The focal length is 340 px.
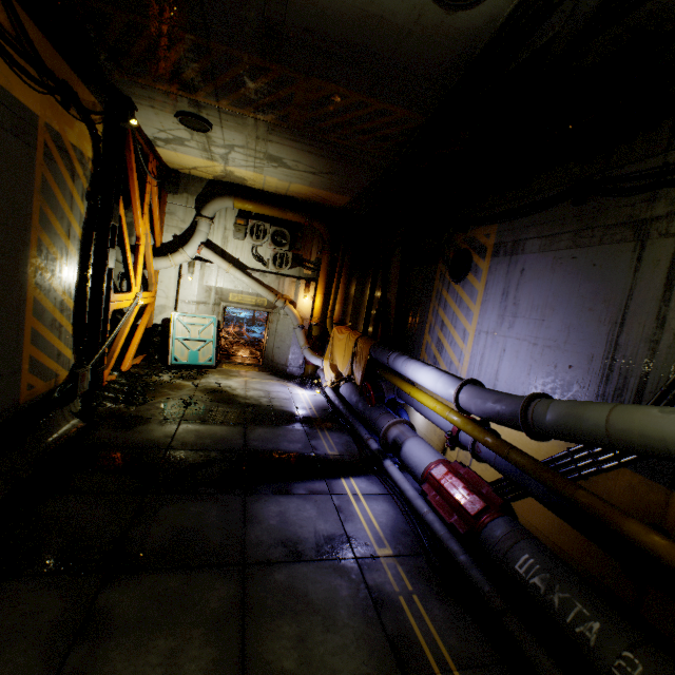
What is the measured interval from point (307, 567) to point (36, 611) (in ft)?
9.10

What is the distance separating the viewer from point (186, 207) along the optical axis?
12.8m

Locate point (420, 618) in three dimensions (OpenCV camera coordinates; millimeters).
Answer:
(957, 3248, 3900)

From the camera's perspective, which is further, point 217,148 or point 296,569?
point 217,148

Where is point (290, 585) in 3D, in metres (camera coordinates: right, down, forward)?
(-0.56, 2.98, 4.04)

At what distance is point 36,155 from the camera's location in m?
5.02

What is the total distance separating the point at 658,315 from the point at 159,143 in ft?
40.5

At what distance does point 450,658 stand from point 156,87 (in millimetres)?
10437

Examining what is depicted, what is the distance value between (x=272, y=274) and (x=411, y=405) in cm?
821

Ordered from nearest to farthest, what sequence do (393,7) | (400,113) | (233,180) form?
(393,7) → (400,113) → (233,180)

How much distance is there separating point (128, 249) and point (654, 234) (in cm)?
1112

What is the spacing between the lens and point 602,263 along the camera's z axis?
4941 mm

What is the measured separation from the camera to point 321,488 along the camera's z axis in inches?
244

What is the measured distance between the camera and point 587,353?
16.3ft

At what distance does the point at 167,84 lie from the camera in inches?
269

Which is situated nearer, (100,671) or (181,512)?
(100,671)

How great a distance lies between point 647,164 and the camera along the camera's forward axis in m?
4.54

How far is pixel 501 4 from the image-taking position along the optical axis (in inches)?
156

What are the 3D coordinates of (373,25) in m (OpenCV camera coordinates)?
(0.49, -4.20, 4.55)

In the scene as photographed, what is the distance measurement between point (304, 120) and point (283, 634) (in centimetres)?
868

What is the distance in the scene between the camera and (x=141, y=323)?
39.2ft

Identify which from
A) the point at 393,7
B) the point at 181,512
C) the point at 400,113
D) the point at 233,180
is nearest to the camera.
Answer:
the point at 393,7

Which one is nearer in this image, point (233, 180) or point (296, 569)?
point (296, 569)
